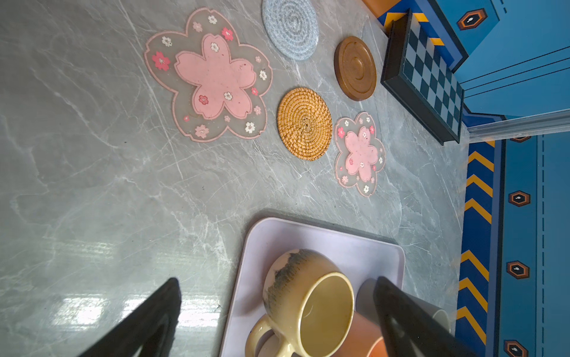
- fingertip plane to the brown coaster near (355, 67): 36.1 cm
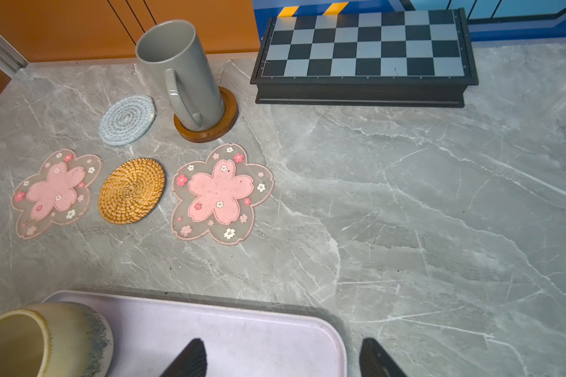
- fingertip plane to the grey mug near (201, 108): 32.3 cm
